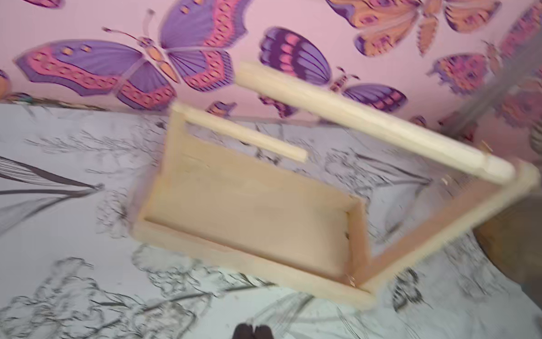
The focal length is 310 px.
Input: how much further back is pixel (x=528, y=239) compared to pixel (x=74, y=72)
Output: 103 mm
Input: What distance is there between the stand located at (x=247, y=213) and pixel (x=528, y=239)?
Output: 471 mm
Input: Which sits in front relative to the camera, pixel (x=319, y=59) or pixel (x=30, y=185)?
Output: pixel (x=30, y=185)
